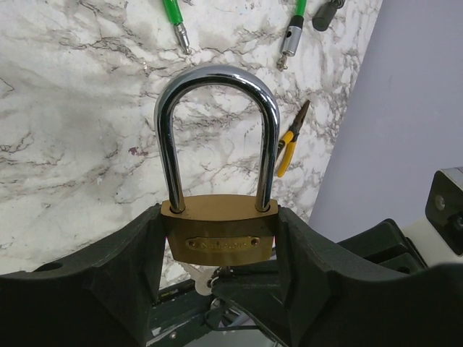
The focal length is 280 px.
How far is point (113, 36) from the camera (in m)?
0.255
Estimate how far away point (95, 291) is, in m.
0.068
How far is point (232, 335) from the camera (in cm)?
66.2
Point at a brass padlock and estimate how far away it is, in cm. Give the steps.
Pixel: (218, 230)
Endpoints: (163, 165), (274, 165)
Size in the image = 274 - 163 = 111 px
Actual size ≈ 4.9 cm
Distance = focal length · actual size / size in the image = 280 · 4.9 / 111 = 12.4 cm
